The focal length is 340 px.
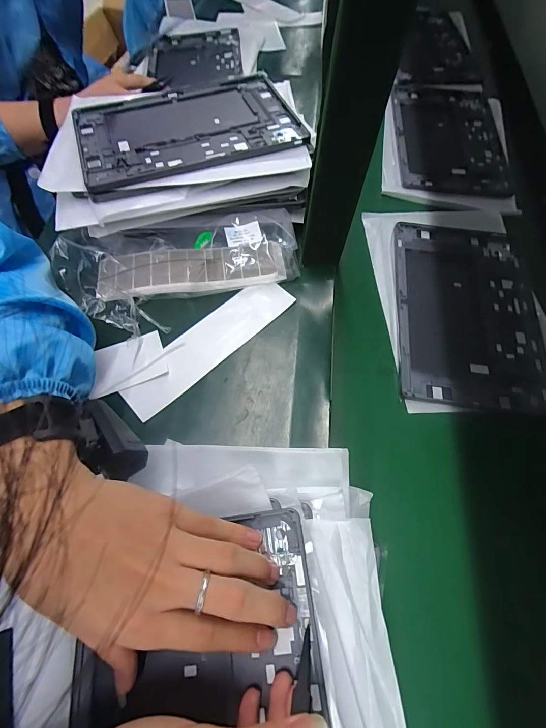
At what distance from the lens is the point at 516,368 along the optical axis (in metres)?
0.371

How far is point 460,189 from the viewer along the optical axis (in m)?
0.491

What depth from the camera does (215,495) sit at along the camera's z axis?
25.4 centimetres

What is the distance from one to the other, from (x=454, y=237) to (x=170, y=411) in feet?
1.348

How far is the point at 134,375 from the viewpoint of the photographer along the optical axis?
1.151 ft

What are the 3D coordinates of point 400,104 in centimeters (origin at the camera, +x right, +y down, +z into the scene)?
(21.3, -43.5, 56.8)

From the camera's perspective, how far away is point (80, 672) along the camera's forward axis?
0.762ft

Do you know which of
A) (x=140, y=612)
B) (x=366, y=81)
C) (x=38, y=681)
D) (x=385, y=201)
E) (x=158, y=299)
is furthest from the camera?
(x=385, y=201)

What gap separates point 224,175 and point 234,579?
0.355 m

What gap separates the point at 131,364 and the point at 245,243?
17.6 cm

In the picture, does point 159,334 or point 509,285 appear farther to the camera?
point 509,285

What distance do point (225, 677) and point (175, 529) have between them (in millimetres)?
106

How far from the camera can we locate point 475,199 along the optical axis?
0.482 metres

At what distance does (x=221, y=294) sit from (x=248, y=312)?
0.039 m

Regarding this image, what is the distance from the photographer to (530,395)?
356 mm

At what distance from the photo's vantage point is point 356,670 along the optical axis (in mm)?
230

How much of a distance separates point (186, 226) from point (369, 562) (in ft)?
1.226

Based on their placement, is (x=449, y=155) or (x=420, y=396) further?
(x=449, y=155)

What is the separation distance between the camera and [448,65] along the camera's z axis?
639 mm

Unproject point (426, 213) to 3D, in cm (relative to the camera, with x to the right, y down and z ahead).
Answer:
(20.4, -19.9, 45.1)

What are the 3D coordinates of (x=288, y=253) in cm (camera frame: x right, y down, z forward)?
(1.7, -11.9, 36.4)

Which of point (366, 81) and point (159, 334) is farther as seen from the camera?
point (159, 334)

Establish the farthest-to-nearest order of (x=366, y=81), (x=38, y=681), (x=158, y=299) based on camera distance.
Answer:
(x=158, y=299)
(x=38, y=681)
(x=366, y=81)
